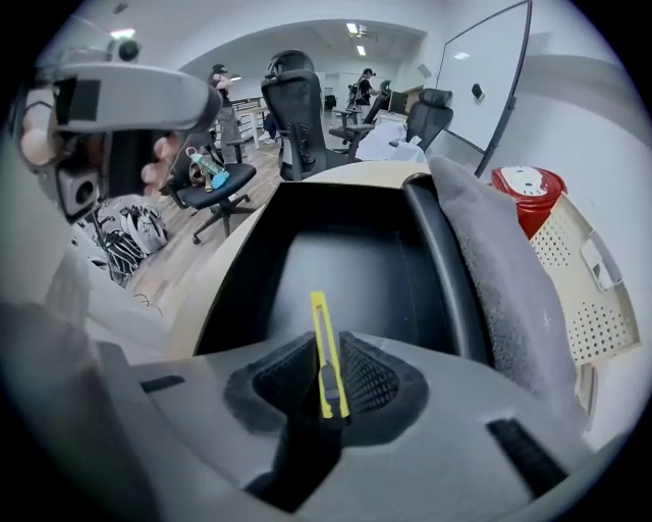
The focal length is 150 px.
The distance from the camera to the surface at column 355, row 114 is 77.9 in.
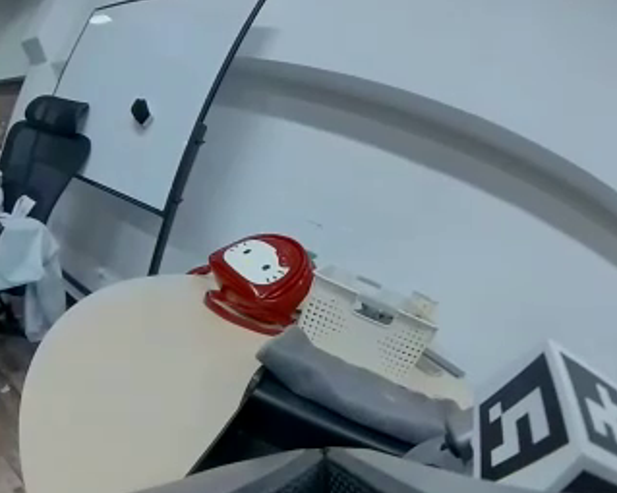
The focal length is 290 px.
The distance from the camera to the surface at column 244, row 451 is 8.6 in.
